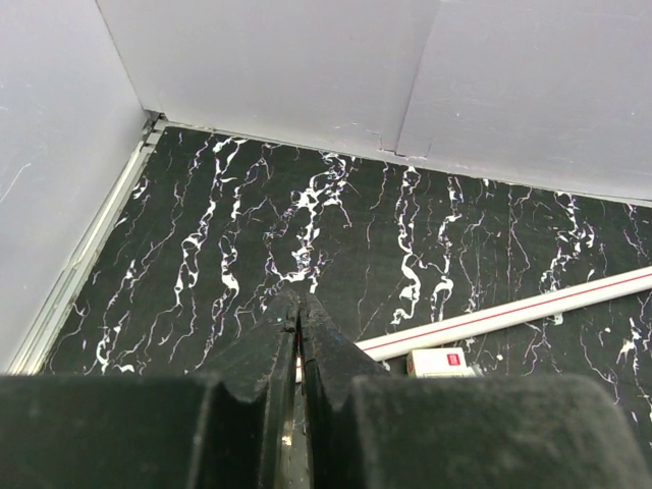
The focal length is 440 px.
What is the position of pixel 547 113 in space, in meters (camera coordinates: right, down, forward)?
(0.266, -0.157, 0.541)

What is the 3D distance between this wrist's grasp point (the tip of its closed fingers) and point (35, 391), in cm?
11.8

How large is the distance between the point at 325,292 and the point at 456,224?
0.200m

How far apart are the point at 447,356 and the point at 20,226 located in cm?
49.5

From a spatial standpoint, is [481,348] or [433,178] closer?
[481,348]

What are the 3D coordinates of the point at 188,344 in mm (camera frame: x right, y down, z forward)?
(-156, 114, 491)

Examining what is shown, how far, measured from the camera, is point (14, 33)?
1.378 feet

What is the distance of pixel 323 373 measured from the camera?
0.079m

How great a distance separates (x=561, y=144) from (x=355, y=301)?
1.098ft

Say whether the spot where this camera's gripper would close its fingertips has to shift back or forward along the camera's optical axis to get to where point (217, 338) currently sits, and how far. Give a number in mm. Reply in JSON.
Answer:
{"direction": "forward", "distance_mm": 347}

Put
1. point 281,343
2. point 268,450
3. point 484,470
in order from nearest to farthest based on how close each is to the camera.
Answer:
1. point 484,470
2. point 268,450
3. point 281,343

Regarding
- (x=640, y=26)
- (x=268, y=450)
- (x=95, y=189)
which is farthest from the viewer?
(x=95, y=189)

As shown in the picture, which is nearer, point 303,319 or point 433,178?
point 303,319

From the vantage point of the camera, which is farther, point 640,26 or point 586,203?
point 586,203

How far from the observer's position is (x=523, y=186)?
0.624 m

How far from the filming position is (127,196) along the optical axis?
605 millimetres

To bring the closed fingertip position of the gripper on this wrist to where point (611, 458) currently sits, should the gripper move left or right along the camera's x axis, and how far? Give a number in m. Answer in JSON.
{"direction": "right", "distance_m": 0.030}

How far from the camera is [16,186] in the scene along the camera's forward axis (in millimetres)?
465

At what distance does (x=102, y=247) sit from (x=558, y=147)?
603mm

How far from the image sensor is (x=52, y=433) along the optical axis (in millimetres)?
30

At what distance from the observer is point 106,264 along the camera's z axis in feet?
1.763

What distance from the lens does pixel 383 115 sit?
590 millimetres

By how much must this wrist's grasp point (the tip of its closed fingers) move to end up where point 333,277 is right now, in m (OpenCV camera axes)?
(0.019, 0.021, 0.393)

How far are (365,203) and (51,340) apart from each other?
0.421m

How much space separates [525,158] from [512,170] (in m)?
0.025

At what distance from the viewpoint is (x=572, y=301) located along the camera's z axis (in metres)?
0.513

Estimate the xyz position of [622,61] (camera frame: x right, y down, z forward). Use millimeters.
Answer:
(311, -192, 475)
